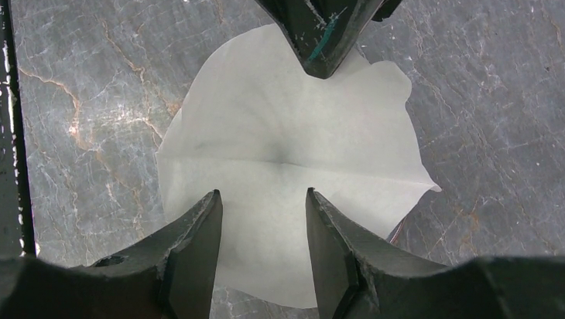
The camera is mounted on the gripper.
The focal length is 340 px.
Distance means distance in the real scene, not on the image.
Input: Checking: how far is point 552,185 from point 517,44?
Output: 5.8 inches
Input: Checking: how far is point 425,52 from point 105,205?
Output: 13.3 inches
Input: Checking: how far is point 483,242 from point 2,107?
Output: 18.3 inches
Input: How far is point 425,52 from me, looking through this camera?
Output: 13.4 inches
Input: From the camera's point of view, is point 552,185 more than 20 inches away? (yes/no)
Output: no
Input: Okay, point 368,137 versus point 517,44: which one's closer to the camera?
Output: point 368,137
